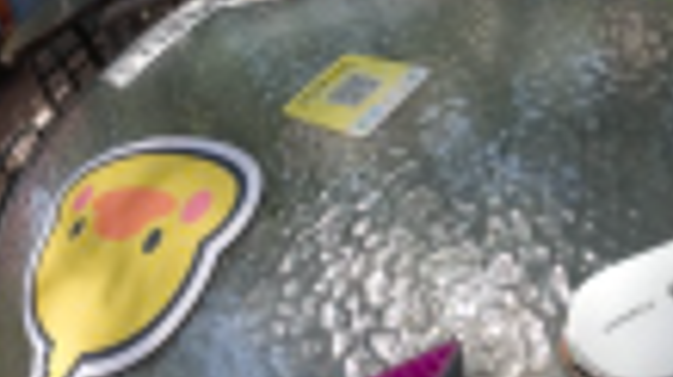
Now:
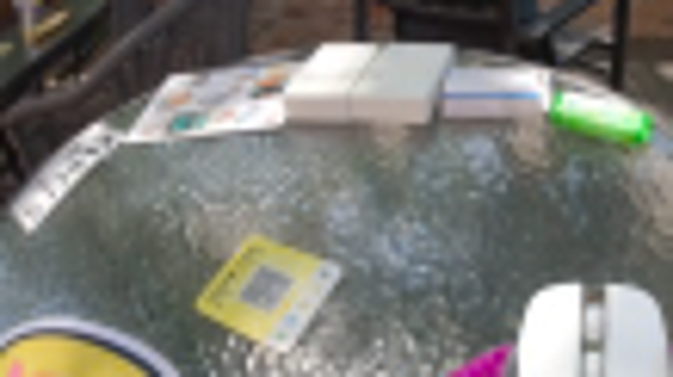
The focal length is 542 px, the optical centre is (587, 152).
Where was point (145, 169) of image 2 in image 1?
[245, 21]
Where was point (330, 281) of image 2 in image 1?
[417, 80]
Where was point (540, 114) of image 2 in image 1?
out of view
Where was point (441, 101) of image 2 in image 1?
out of view
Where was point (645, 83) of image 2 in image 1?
out of view
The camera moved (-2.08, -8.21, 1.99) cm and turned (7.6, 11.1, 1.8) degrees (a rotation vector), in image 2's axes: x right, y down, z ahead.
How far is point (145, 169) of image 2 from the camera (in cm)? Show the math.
Same point in image 1: (245, 21)
Lens distortion: too large to triangulate
Depth by eye ≈ 38.4 cm
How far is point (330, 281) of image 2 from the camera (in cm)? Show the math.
Same point in image 1: (417, 80)
Lens distortion: too large to triangulate
Depth by eye ≈ 32.1 cm
